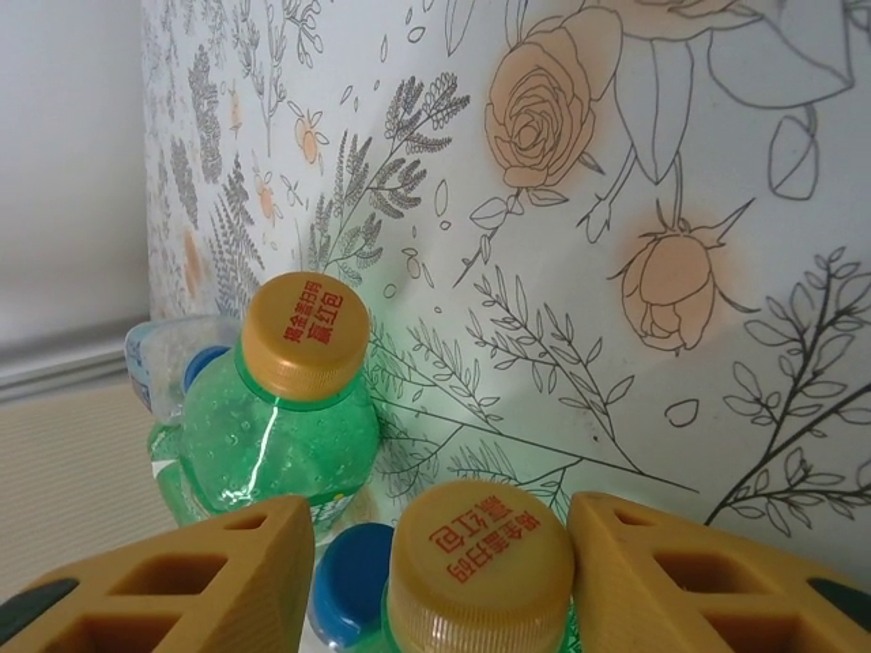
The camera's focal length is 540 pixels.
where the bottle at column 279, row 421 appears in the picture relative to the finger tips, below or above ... Above.
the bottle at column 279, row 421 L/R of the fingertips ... Left.
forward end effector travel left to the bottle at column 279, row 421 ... 0.045m.
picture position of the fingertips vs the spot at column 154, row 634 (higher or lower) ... Higher.
